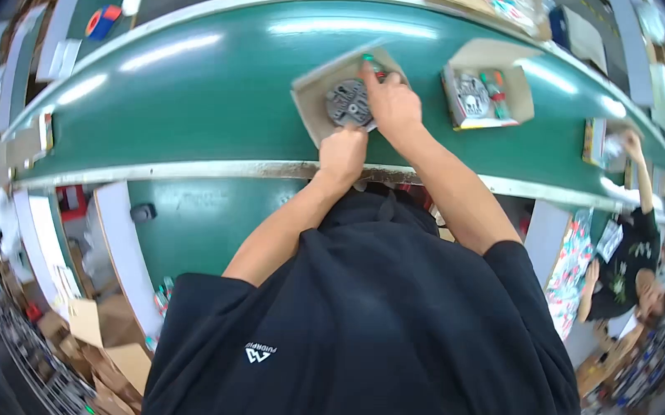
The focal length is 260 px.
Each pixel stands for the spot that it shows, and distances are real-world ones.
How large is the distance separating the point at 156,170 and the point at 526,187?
1001 mm

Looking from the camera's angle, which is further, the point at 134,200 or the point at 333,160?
the point at 134,200

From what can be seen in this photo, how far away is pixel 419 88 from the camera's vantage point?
20.48 inches

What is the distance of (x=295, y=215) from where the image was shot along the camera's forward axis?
1.231 feet

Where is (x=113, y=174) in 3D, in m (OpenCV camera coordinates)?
(-0.682, -0.112, 0.571)

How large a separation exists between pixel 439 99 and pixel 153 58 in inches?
40.31

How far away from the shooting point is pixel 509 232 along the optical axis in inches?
10.37

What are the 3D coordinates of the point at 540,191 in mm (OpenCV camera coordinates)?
(579, -52, 532)

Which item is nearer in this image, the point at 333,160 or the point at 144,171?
the point at 333,160

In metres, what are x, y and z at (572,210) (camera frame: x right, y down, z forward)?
(0.776, 0.000, 0.546)

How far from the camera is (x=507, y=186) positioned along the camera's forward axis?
1.780 feet

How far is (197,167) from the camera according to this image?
57.8cm

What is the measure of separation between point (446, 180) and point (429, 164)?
35 millimetres

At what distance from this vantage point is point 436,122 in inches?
20.27

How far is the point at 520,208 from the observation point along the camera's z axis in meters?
1.185

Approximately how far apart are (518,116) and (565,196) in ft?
1.103

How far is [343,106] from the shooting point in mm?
494

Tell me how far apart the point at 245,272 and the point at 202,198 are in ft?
1.224

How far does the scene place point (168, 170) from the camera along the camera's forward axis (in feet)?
1.899

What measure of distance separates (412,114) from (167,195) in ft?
2.098
